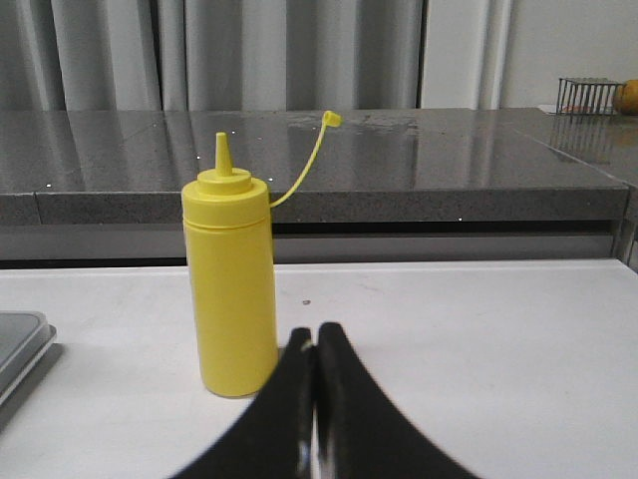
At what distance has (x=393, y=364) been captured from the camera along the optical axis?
426 mm

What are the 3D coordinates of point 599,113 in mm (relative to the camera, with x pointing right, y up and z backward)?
(580, 235, -1013)

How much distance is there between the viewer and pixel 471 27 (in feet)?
3.418

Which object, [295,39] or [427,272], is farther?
[295,39]

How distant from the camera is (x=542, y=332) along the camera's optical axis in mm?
466

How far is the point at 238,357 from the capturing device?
1.236 ft

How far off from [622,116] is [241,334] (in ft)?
3.152

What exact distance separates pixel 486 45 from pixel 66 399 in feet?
3.321

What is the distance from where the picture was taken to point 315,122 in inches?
37.69

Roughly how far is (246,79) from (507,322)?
2.864 feet

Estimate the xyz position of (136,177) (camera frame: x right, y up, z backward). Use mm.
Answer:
(-228, 65, -626)

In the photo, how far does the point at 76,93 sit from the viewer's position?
1.112m

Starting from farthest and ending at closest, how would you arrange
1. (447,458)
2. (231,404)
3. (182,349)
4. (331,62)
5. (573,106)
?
(331,62)
(573,106)
(182,349)
(231,404)
(447,458)

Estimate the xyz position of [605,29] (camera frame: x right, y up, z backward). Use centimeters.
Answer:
(61.3, 42.0, -104.6)

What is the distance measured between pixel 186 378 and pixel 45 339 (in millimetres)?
125

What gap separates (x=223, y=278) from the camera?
346 millimetres

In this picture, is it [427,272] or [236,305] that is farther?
[427,272]

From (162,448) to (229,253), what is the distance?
0.474 feet

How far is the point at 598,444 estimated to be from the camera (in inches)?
13.46

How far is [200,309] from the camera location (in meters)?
0.365

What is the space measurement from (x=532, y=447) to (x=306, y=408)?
1.073 feet

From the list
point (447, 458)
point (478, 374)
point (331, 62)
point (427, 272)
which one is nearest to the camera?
point (447, 458)

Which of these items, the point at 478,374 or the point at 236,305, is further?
the point at 478,374
